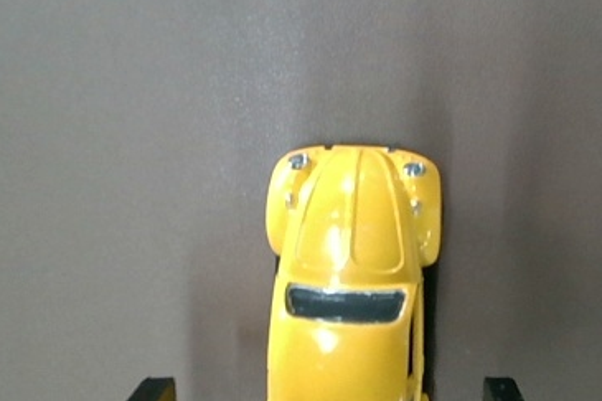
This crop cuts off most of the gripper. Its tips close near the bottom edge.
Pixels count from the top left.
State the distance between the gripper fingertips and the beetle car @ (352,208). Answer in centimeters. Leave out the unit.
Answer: 5.0
